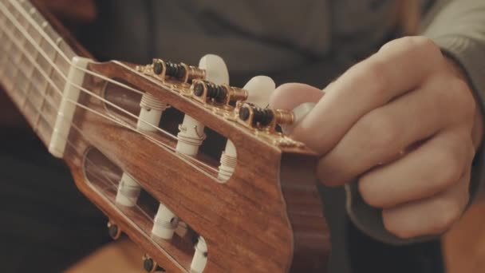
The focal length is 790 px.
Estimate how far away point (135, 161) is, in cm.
34.8
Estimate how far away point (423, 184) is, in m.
0.310
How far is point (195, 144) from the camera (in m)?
0.324
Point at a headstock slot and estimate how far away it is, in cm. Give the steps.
Pixel: (165, 122)
Endpoints: (100, 87), (221, 152)
Apparent size = √((221 − 100)² + (152 − 87)²) = 137 px
True size ≈ 6.5 cm
Distance = focal length × true size ÷ apparent size = 790 × 6.5 ÷ 137 = 37.5 cm
